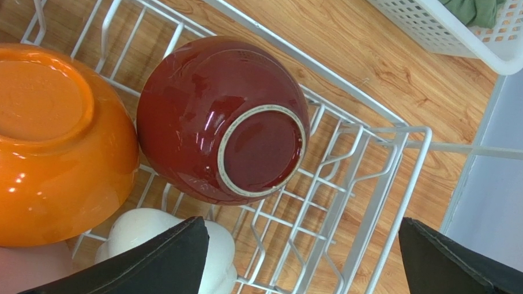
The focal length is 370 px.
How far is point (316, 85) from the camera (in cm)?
38.4
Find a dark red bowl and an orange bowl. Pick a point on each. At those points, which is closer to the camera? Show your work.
Dark red bowl: pixel (218, 117), depth ≈ 20.8 cm
Orange bowl: pixel (28, 144), depth ≈ 16.8 cm
Compare the depths: 16.8 < 20.8
Closer: orange bowl
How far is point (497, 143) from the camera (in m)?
0.544
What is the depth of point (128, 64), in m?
0.305
